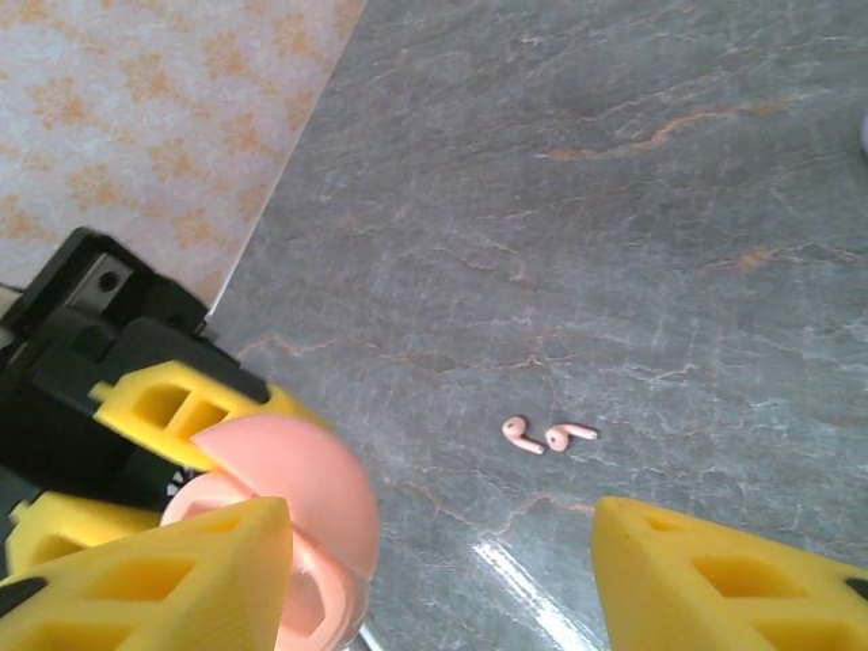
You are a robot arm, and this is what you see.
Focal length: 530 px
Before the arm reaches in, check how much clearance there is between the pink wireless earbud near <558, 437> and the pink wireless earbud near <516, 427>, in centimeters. 0.9
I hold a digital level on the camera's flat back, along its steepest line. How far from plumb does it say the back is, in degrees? 48
